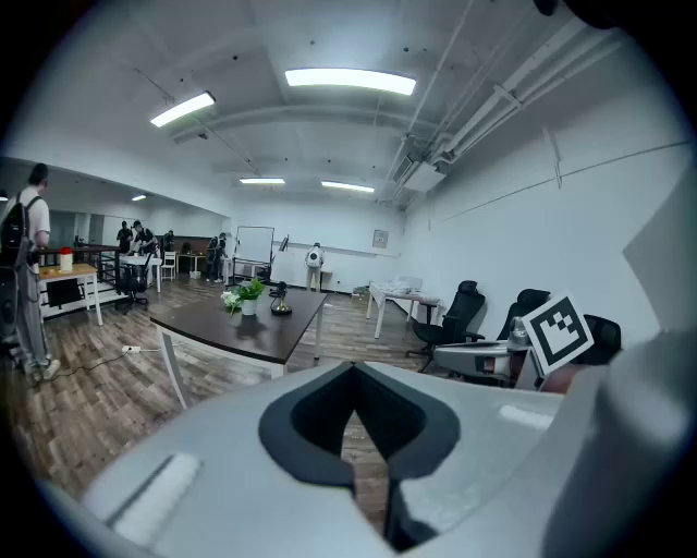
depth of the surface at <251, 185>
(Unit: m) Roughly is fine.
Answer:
Measured from the camera, the surface at <251, 185> is 4.19 m away.
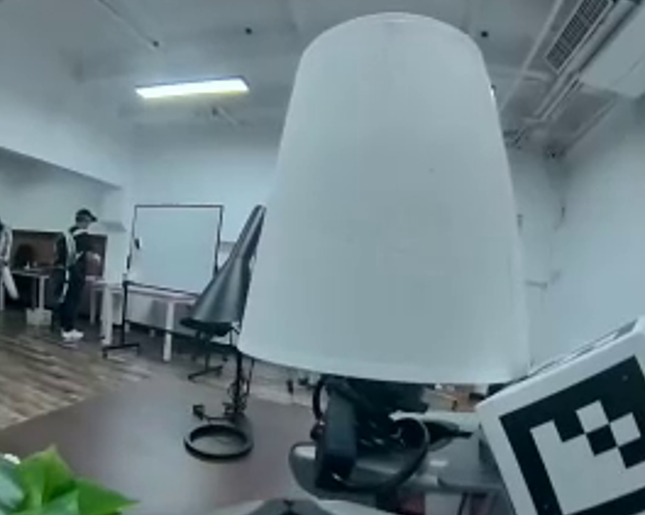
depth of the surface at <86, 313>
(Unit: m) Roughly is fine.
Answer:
Measured from the camera, the surface at <86, 313> is 4.43 m away.
